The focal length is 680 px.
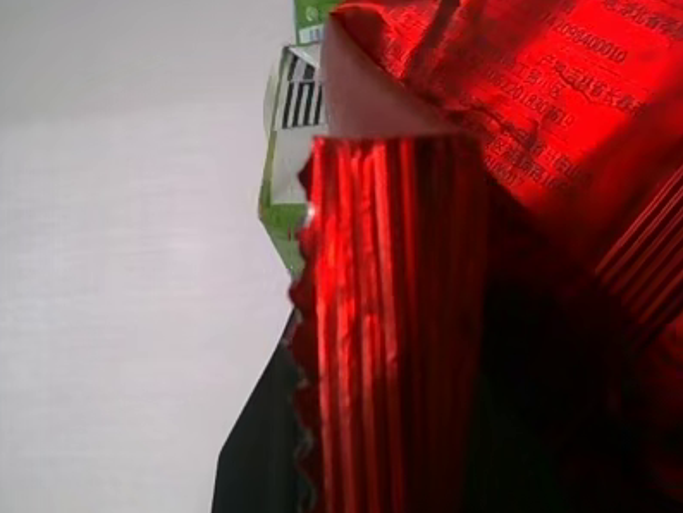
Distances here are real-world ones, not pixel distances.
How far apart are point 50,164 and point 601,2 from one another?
84.5cm

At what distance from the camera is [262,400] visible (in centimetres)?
7.4

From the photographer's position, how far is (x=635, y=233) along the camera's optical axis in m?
0.091

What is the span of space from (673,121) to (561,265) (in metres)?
0.024

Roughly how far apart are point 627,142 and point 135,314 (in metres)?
0.780

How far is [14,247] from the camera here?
843 mm

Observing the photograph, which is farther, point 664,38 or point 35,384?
point 35,384

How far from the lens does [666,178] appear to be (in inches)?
3.67

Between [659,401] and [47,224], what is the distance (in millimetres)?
852

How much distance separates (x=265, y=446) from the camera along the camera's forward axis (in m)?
0.069

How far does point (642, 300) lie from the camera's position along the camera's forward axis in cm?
9.2

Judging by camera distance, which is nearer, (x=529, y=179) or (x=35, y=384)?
(x=529, y=179)

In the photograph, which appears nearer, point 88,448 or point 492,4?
point 492,4

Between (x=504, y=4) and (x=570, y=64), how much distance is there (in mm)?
13

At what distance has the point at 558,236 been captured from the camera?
0.304ft

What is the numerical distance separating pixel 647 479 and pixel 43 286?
33.49 inches

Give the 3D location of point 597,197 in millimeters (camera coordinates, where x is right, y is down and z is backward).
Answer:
(34, -8, -93)

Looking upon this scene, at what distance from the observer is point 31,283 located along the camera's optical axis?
83.8 cm

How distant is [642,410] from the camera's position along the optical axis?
0.304ft

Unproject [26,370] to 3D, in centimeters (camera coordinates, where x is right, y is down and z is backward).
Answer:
(-39.9, 14.6, -83.7)

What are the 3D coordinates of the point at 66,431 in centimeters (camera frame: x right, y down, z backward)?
(-34.2, 21.8, -82.5)
